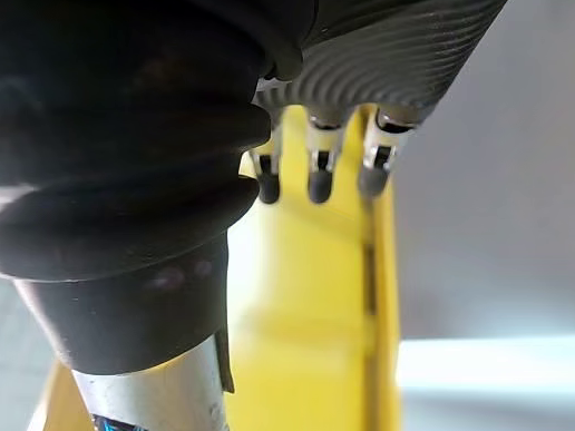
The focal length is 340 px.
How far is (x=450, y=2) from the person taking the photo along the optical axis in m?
0.066

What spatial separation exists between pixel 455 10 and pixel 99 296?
0.090 meters

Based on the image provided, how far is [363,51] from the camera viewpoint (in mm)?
78

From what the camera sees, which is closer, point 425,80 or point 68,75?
point 68,75

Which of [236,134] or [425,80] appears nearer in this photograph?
[236,134]

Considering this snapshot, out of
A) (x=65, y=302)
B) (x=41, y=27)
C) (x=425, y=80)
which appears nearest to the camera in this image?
(x=41, y=27)

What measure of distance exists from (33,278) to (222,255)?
0.120 ft

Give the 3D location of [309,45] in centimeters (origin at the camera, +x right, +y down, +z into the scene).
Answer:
(0.4, -3.4, 7.1)

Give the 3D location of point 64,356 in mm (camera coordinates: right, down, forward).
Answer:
(-51, 32, 72)

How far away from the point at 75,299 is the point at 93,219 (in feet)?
0.064

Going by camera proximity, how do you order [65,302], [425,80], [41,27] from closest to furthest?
[41,27] → [65,302] → [425,80]

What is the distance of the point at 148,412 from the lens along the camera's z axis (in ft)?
0.254

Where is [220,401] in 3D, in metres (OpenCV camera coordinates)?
(-0.020, 0.054, 0.093)

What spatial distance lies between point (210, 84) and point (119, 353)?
0.060 meters

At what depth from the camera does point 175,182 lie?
0.061 meters

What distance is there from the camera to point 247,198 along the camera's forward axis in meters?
0.077

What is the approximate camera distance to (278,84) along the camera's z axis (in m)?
0.088

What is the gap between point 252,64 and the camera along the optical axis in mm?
63

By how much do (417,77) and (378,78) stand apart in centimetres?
1.0

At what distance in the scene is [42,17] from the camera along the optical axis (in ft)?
0.137

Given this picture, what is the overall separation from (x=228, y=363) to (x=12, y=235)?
0.064 metres

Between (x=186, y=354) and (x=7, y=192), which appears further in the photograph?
(x=186, y=354)

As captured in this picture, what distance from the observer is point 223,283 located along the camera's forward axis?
0.269 ft
